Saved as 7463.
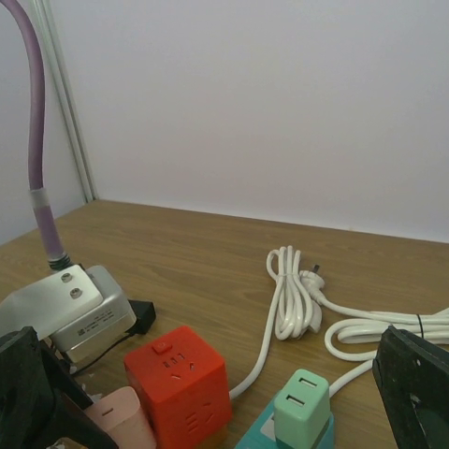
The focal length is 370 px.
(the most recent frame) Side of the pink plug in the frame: left.
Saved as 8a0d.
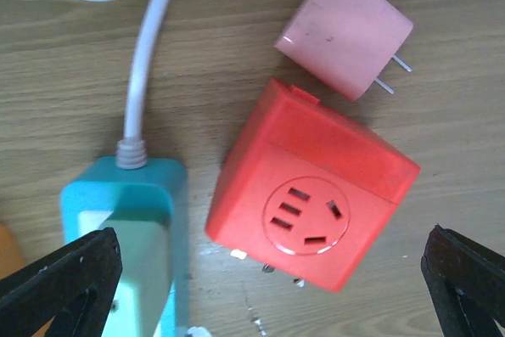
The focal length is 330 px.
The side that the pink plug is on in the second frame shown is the right.
